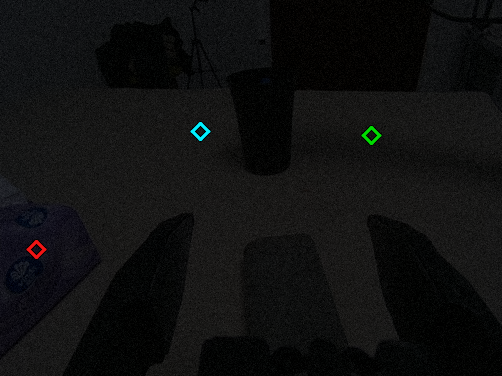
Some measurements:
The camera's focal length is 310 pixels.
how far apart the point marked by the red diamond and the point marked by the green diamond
16.8 inches
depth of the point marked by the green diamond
18.0 inches
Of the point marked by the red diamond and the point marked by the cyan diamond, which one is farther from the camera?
the point marked by the cyan diamond
